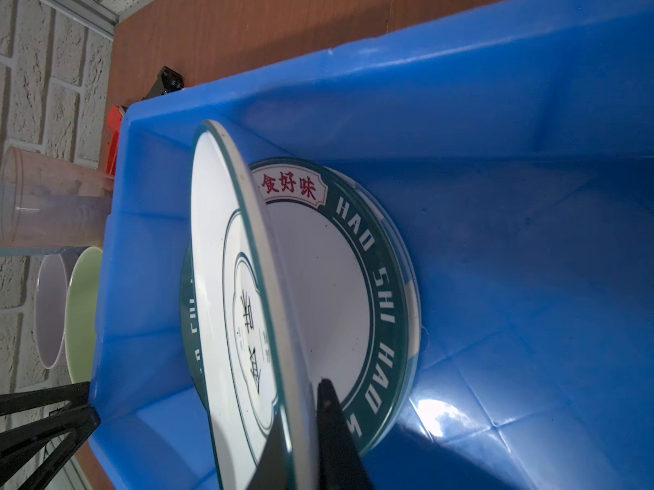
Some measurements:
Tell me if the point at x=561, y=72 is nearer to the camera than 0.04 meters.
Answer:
nope
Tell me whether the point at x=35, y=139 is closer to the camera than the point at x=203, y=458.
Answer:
nope
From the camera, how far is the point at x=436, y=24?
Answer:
0.087 meters
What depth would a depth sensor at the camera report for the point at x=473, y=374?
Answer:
0.161 meters
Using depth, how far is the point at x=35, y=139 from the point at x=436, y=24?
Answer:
0.680 meters
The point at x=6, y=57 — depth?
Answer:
0.412 meters
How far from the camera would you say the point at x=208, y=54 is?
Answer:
0.320 meters
